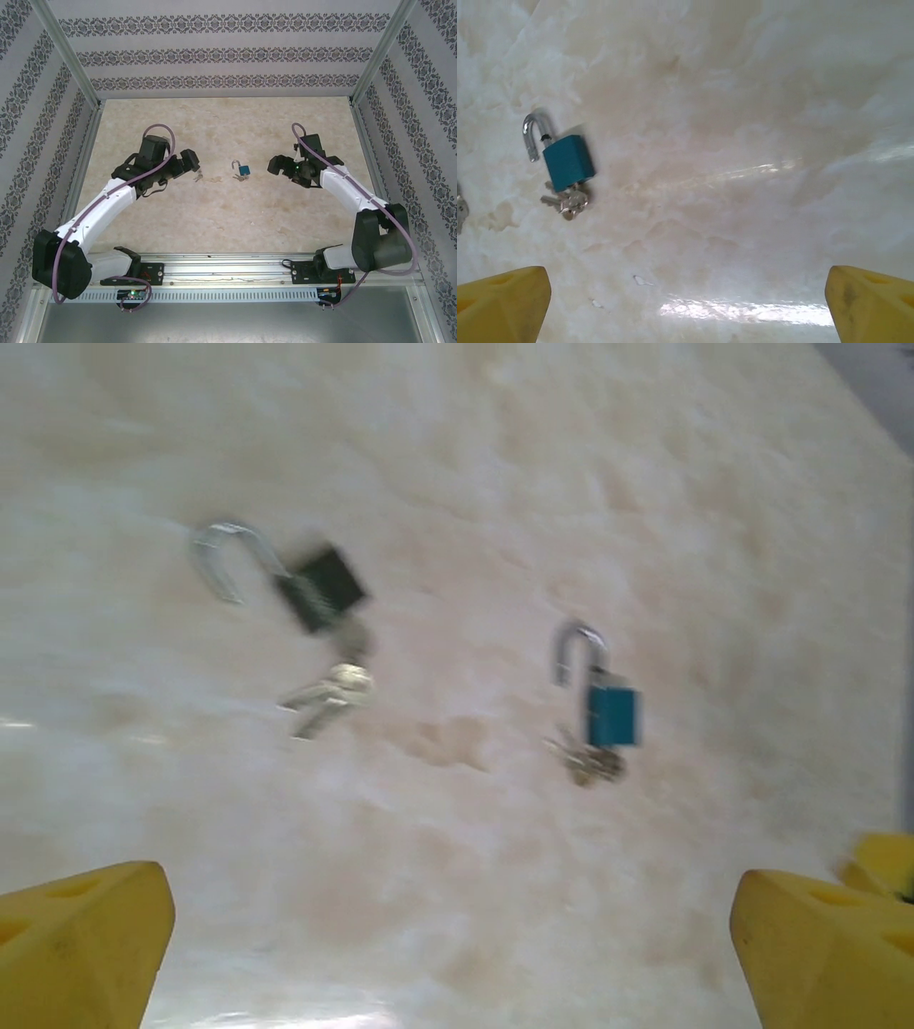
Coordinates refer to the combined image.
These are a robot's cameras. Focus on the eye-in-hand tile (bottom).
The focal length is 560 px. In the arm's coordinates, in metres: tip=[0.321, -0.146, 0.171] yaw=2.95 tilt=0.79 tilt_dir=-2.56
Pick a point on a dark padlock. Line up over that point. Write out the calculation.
Dark padlock: pixel (322, 590)
Where the gripper would land: (219, 798)
Offset right in the image ≈ 0.035 m
Offset up in the image ≈ 0.086 m
Image right, in the arm's axes = (cos(yaw), sin(yaw)) = (cos(2.95), sin(2.95)) = (-0.982, 0.190)
Image up, in the arm's axes = (-sin(yaw), cos(yaw)) = (-0.190, -0.982)
Move = offset right × image right + offset up × image up = 0.035 × (-0.982, 0.190) + 0.086 × (-0.190, -0.982) = (-0.051, -0.078) m
New position = tip + move = (0.321, -0.146) + (-0.051, -0.078) = (0.270, -0.224) m
Distance to move = √((-0.051)² + (-0.078)²) = 0.093 m
Lined up already (within 0.02 m)? 0.093 ≥ 0.02, so no
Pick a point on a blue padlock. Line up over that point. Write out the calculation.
Blue padlock: pixel (614, 712)
Where the gripper would land: (219, 798)
Offset right in the image ≈ 0.216 m
Offset up in the image ≈ 0.038 m
Image right, in the arm's axes = (cos(yaw), sin(yaw)) = (cos(2.95), sin(2.95)) = (-0.982, 0.190)
Image up, in the arm's axes = (-sin(yaw), cos(yaw)) = (-0.190, -0.982)
Move = offset right × image right + offset up × image up = 0.216 × (-0.982, 0.190) + 0.038 × (-0.190, -0.982) = (-0.219, 0.004) m
New position = tip + move = (0.321, -0.146) + (-0.219, 0.004) = (0.102, -0.142) m
Distance to move = √((-0.219)² + 0.004²) = 0.219 m
Lined up already (within 0.02 m)? 0.219 ≥ 0.02, so no
